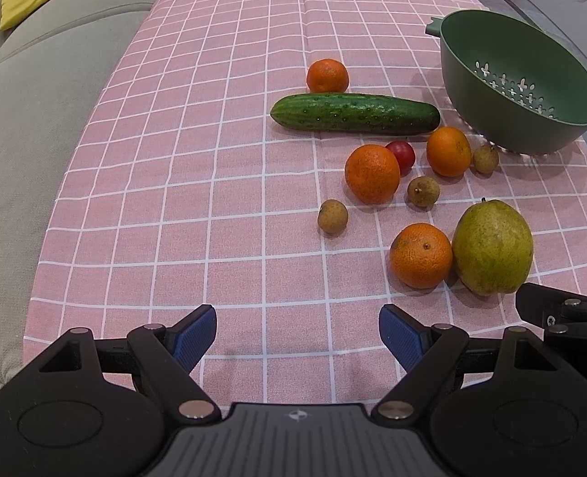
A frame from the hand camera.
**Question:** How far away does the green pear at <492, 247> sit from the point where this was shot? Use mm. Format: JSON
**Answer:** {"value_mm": 192}

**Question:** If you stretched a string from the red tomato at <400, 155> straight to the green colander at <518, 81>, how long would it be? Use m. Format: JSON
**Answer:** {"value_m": 0.241}

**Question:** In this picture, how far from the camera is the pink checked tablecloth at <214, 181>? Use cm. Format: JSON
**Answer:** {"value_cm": 29.7}

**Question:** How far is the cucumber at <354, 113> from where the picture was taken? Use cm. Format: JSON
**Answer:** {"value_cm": 28.3}

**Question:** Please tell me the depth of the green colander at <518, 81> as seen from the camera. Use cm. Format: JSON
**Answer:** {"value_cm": 32.8}

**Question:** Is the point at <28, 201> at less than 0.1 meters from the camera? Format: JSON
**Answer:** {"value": false}

